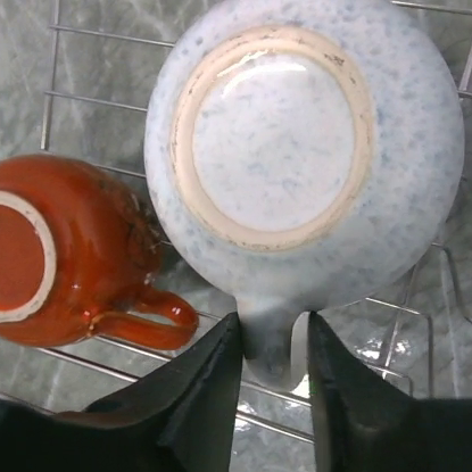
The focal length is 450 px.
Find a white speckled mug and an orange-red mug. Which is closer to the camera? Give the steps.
White speckled mug: pixel (305, 133), depth ≈ 11.6 cm
Orange-red mug: pixel (51, 243), depth ≈ 16.2 cm
Comparison: 11.6 < 16.2
Closer: white speckled mug
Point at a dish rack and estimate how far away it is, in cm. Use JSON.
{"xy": [400, 309], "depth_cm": 22.3}
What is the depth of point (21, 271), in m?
0.168
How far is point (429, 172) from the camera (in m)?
0.116
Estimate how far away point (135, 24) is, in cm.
22.9
